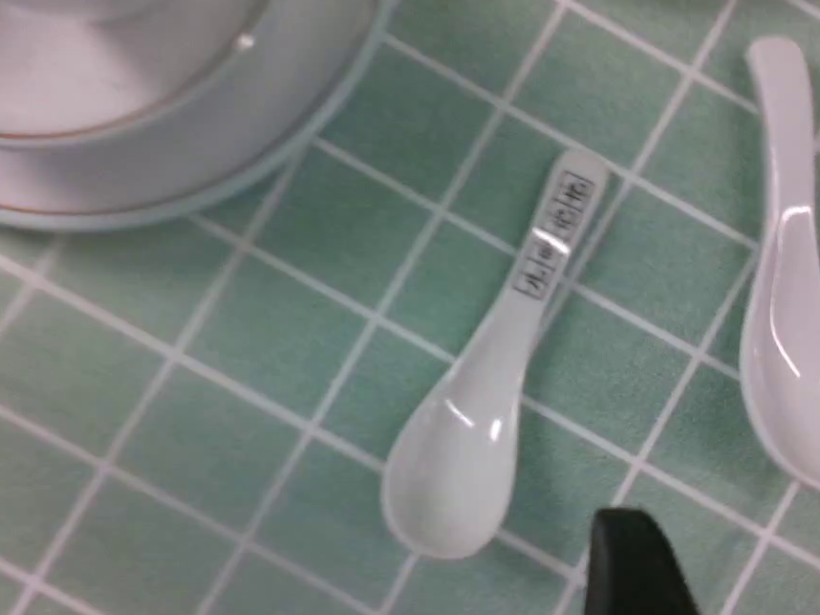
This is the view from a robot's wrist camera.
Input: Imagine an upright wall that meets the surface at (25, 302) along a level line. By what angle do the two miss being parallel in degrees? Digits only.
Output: 90
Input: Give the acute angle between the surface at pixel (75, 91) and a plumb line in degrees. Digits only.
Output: 78
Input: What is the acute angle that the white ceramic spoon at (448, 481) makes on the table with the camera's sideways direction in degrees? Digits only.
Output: 70
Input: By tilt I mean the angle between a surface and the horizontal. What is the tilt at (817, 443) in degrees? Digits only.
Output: 18
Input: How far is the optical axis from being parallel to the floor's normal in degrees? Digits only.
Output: 6
